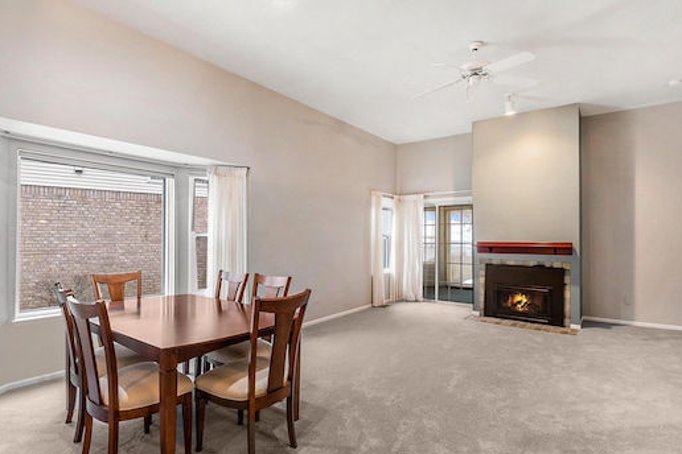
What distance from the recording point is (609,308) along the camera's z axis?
5.80 meters

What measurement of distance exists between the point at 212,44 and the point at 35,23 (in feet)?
4.56

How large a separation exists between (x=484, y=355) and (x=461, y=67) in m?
3.06

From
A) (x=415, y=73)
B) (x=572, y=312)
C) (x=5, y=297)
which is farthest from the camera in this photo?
(x=572, y=312)

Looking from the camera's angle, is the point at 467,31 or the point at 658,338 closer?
the point at 467,31

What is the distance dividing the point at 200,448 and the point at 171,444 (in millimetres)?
427

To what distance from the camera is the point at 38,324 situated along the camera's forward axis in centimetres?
303

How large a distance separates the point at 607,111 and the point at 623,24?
2.88 meters

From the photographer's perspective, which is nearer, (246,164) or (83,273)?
(83,273)

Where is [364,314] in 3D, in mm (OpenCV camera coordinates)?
(365, 1473, 6056)

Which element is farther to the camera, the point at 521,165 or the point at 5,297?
the point at 521,165

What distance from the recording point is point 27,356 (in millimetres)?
2968

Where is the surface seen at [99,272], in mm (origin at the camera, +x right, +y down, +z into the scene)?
(-2490, 471, 3574)

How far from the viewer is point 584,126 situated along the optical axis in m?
6.04

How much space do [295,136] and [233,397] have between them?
12.6 feet

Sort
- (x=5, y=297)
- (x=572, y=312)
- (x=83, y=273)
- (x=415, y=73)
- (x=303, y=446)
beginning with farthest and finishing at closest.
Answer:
(x=572, y=312)
(x=415, y=73)
(x=83, y=273)
(x=5, y=297)
(x=303, y=446)

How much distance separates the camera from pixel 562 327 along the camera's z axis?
5.29m

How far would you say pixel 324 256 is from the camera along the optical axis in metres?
5.58

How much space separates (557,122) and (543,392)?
4028 mm

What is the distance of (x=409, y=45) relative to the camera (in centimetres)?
365

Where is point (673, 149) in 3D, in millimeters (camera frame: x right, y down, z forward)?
(4638, -1074, 5448)

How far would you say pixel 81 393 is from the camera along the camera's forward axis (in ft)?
6.44

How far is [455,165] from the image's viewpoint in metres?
7.00
